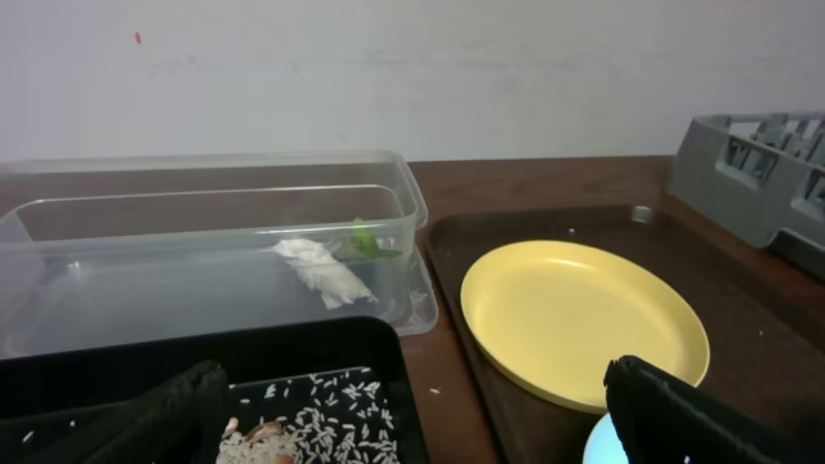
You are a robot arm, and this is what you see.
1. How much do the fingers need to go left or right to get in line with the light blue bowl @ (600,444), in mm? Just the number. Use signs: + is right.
93
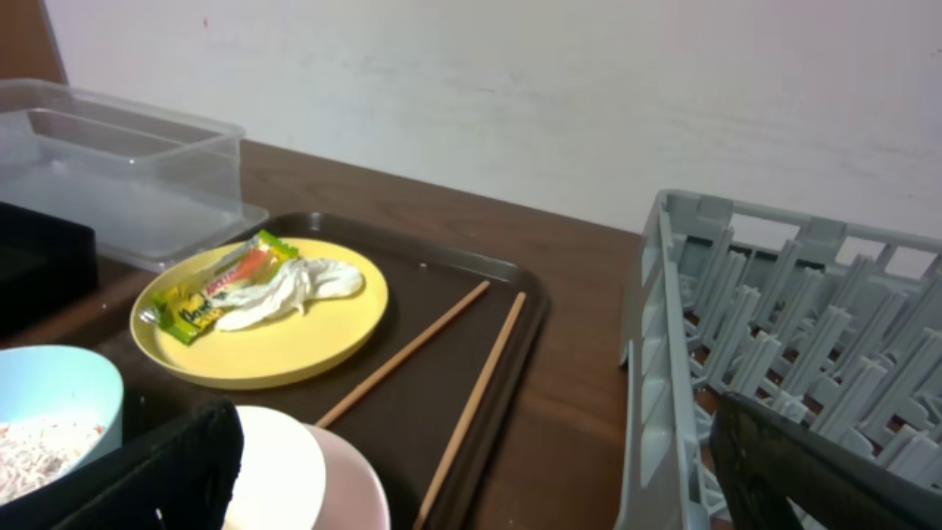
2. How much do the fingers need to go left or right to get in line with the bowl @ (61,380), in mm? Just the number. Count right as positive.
-234
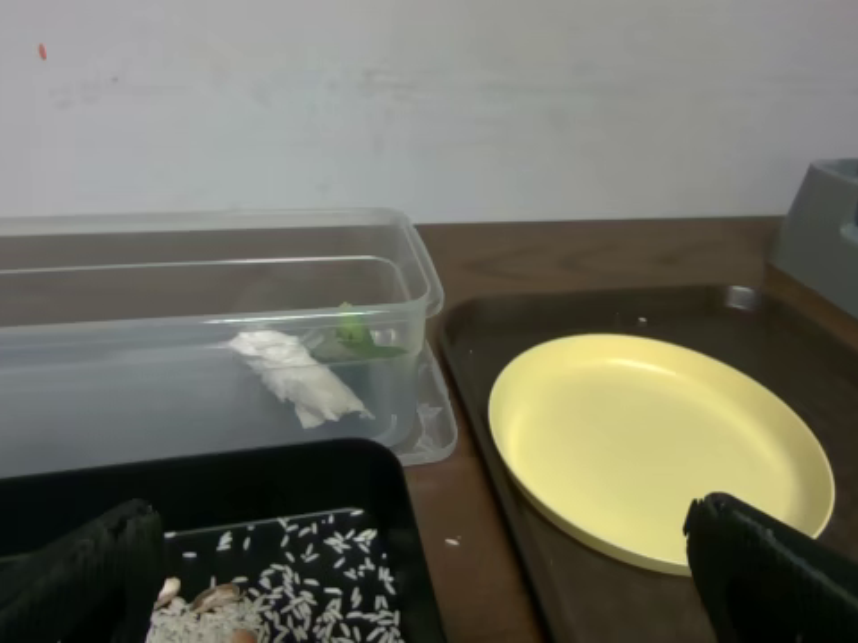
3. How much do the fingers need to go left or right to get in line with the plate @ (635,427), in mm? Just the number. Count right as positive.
131
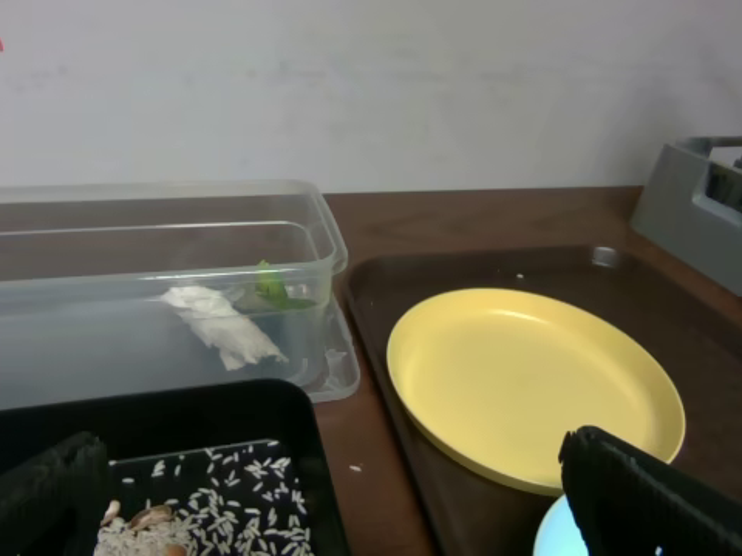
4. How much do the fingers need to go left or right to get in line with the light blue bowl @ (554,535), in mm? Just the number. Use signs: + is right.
93
